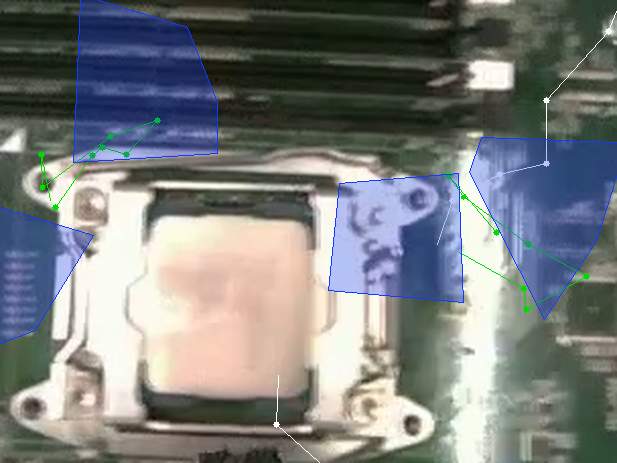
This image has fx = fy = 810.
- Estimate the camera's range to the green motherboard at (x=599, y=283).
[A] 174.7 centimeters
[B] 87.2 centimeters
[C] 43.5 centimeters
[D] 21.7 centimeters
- [D] 21.7 centimeters
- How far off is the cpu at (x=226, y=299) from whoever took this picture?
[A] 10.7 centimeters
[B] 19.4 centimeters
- [B] 19.4 centimeters
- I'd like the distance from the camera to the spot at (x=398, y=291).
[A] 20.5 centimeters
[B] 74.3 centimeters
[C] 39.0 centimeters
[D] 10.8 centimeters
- [A] 20.5 centimeters
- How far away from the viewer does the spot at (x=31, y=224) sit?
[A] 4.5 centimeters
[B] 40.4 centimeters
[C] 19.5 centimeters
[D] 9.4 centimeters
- [C] 19.5 centimeters
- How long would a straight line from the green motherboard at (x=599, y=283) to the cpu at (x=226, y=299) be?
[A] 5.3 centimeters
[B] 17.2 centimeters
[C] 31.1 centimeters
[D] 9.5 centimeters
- [D] 9.5 centimeters
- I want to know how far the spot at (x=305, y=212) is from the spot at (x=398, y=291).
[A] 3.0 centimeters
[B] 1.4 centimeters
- [A] 3.0 centimeters
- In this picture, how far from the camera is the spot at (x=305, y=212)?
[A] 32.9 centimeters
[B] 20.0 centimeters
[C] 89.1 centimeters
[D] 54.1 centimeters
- [B] 20.0 centimeters
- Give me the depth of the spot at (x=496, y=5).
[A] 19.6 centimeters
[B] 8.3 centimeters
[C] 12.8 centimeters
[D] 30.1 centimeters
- [A] 19.6 centimeters
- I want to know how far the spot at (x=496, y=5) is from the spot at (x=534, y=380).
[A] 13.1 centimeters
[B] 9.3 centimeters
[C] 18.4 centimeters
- [B] 9.3 centimeters
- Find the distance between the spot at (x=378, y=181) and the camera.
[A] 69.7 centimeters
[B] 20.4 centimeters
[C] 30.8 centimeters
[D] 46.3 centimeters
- [B] 20.4 centimeters
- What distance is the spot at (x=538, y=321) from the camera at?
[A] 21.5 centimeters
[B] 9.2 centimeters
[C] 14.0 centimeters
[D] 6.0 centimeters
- [A] 21.5 centimeters
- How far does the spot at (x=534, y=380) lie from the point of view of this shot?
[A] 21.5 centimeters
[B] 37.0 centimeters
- [A] 21.5 centimeters
